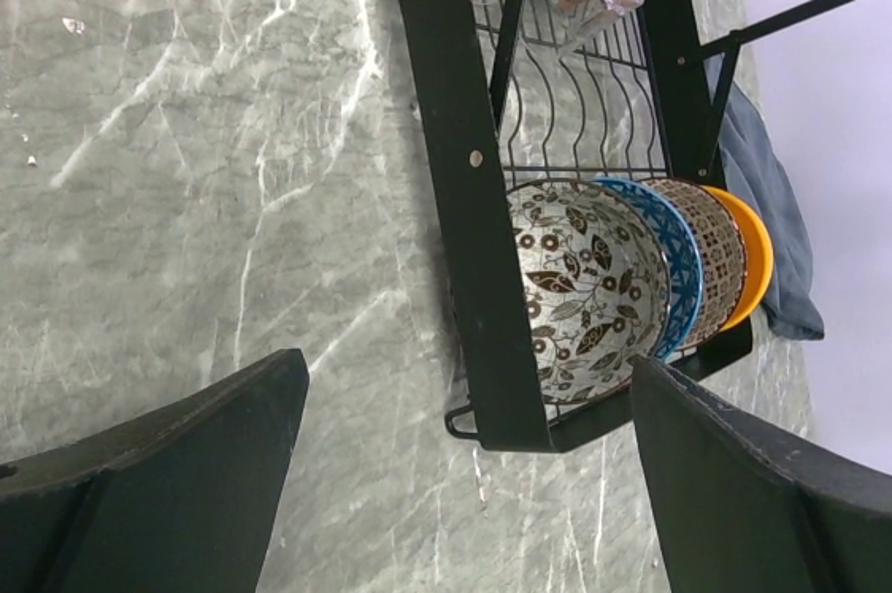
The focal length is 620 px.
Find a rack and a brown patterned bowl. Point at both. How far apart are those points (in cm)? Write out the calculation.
Rack: at (597, 95), depth: about 51.4 cm
Brown patterned bowl: at (591, 257), depth: about 35.8 cm
Offset in the image plane: about 14.6 cm
Depth offset = 51.4 - 35.8 = 15.6 cm
Total distance = sqrt(offset in the image plane^2 + depth offset^2) = sqrt(14.6^2 + 15.6^2) = 21.4 cm
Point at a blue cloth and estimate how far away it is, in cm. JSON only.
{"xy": [756, 175], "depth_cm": 69.6}
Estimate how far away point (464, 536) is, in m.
0.355
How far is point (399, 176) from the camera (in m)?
0.353
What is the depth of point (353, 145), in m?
0.333
